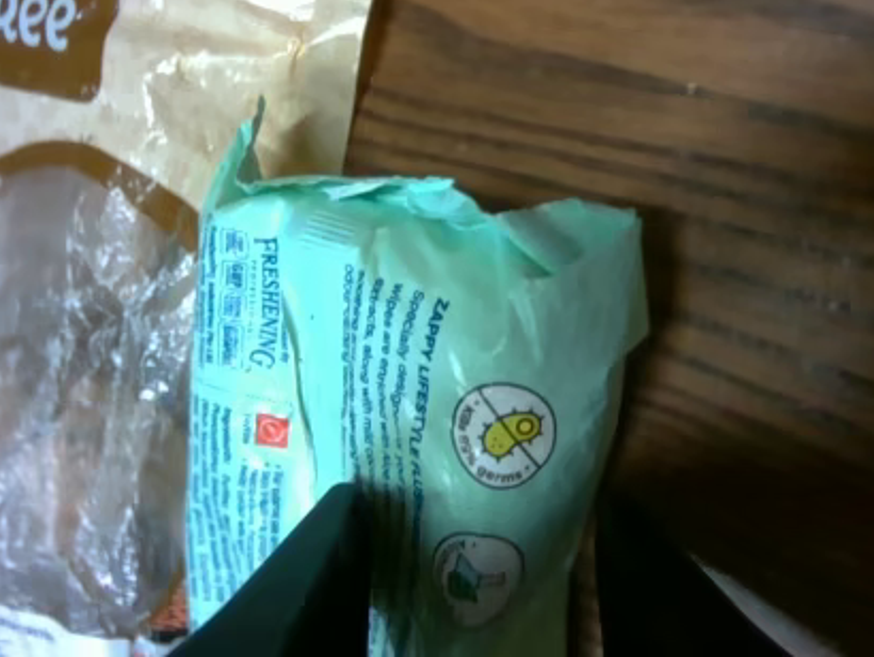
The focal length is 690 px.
**Question:** What lateral offset do the fingertips have to make up to be aligned with the green packet at column 421, row 325 (cm)?
**Answer:** 1.0cm left

